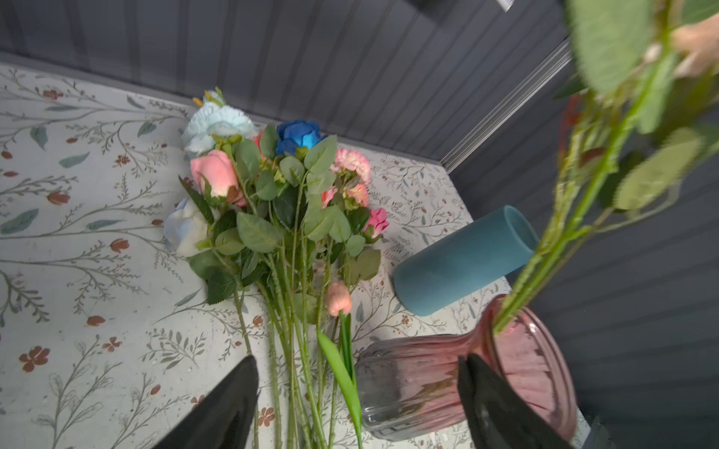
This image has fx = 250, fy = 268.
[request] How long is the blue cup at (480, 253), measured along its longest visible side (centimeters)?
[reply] 22.2 cm
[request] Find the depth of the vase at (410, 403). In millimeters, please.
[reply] 249 mm
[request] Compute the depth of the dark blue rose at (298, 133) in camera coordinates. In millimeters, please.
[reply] 313 mm
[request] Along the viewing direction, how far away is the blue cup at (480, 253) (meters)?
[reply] 0.327 m
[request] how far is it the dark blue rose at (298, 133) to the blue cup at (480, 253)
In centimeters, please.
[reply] 27.3 cm
